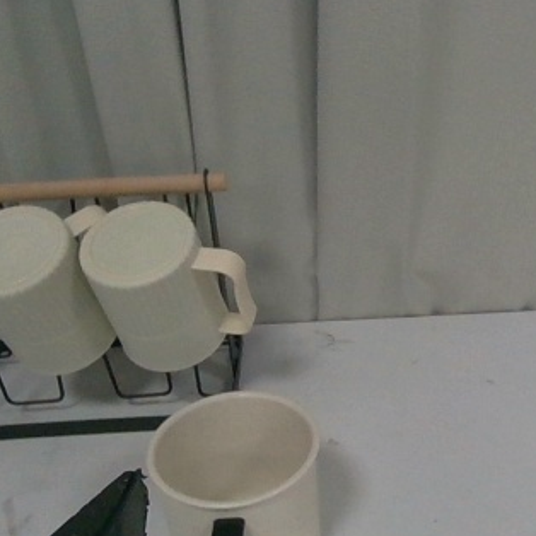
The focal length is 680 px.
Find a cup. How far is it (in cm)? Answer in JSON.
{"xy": [233, 458], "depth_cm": 44.0}
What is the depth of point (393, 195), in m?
0.575
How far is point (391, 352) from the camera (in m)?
0.622
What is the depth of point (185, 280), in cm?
43.9
